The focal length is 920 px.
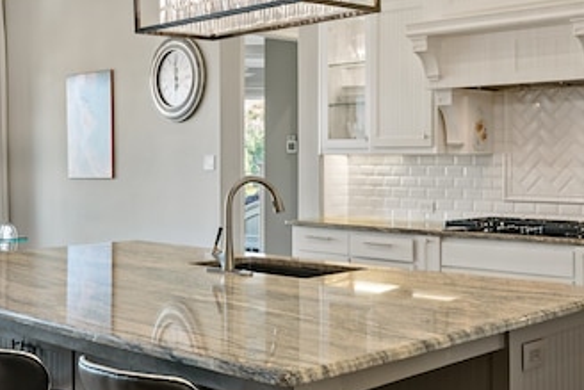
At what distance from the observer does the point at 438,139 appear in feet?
18.1

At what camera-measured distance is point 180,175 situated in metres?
7.36

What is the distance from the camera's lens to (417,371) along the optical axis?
7.47 ft

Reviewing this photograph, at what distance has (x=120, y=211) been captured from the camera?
7.96 metres

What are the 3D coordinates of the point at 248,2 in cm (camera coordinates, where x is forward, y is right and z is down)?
(331, -16, -70)

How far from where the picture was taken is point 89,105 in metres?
8.20

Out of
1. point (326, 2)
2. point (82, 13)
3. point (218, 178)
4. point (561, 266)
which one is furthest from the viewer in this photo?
point (82, 13)

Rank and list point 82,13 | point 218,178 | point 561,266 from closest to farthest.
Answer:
point 561,266 < point 218,178 < point 82,13

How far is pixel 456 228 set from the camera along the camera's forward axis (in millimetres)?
5182

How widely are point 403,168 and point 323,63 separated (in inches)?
34.7

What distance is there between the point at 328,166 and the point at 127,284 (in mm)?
3292

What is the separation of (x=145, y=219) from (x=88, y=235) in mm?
881

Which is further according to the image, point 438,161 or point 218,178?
point 218,178

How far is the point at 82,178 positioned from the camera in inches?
329

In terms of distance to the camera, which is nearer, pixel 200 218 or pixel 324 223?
pixel 324 223

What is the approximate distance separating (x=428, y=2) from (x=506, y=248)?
4.81 ft

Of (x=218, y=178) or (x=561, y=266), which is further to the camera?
(x=218, y=178)

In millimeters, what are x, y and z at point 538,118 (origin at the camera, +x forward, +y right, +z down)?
(5375, 1451, -451)

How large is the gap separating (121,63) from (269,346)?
6061 millimetres

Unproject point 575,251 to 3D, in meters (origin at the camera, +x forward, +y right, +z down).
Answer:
(4.57, 1.41, 0.28)

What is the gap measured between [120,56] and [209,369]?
241 inches

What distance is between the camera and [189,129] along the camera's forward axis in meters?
7.27

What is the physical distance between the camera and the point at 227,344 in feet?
7.28
